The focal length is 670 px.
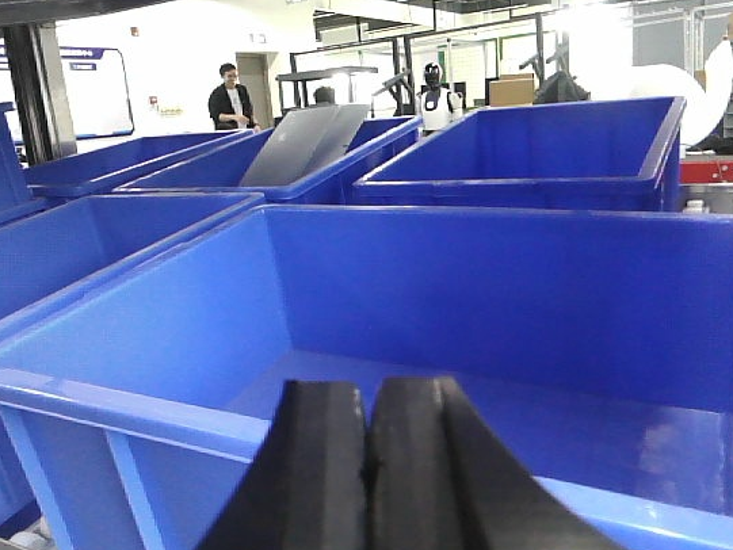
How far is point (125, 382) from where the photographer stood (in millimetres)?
546

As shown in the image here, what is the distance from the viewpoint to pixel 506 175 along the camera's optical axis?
122.5 cm

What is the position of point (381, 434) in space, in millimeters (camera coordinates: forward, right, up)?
(98, 2, -23)

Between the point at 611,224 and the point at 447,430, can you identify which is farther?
the point at 611,224

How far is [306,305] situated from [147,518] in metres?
0.332

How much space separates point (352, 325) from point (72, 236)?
47.9cm

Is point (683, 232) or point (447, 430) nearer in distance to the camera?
point (447, 430)

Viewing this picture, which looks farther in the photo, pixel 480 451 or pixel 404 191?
pixel 404 191

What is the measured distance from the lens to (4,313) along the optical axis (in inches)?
33.65

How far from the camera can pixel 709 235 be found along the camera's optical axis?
520 millimetres

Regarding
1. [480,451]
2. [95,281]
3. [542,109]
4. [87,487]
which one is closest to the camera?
[480,451]

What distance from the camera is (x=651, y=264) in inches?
21.49

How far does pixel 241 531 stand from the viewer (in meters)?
0.077

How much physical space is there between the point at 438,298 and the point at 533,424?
0.467 feet

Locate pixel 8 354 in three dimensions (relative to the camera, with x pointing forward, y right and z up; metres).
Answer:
(0.463, -0.244, -0.054)

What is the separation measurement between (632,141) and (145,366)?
884 mm

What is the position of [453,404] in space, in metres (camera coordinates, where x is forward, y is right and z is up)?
(0.104, 0.013, -0.020)

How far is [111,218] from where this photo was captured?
970 mm

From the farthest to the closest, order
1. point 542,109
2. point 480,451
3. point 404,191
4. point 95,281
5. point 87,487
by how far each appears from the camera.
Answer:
point 542,109
point 404,191
point 95,281
point 87,487
point 480,451

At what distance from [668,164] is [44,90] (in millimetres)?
1138

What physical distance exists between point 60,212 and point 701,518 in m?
0.885

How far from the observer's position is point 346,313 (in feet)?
2.294

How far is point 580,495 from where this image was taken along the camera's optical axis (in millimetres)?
268
